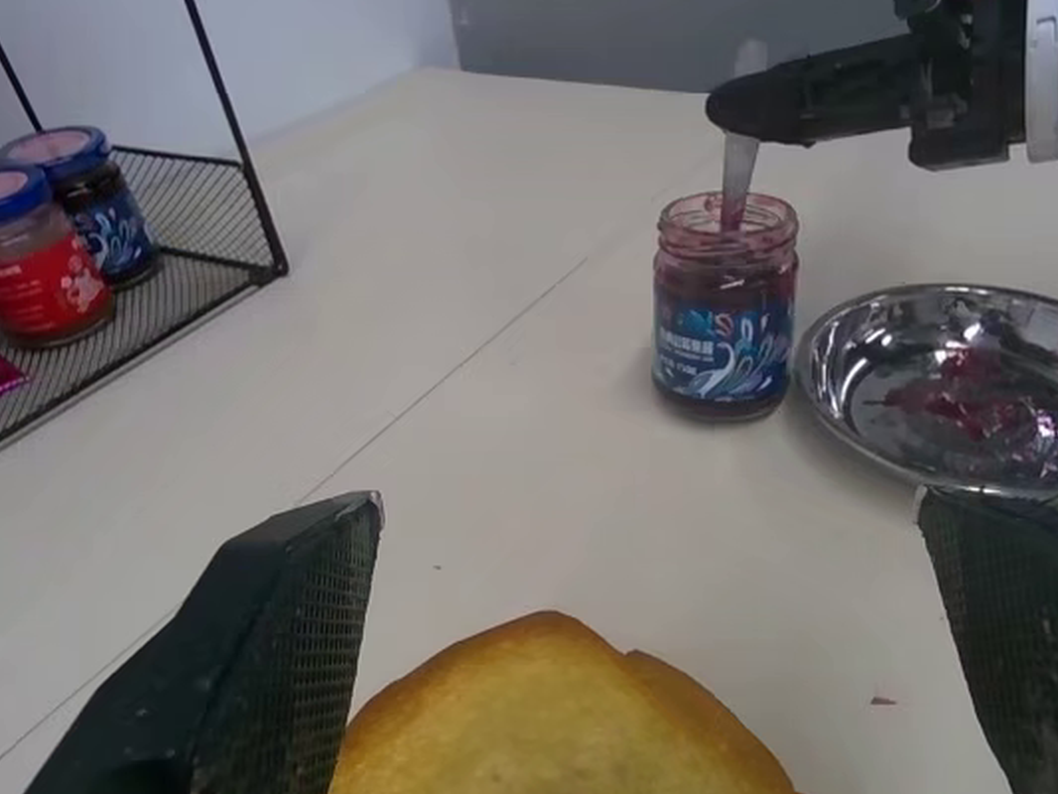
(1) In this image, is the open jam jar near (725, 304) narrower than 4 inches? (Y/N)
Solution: Y
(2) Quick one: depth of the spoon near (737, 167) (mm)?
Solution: 279
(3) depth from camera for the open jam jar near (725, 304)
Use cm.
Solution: 28.4
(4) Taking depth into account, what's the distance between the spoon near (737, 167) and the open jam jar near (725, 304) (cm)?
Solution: 4.9
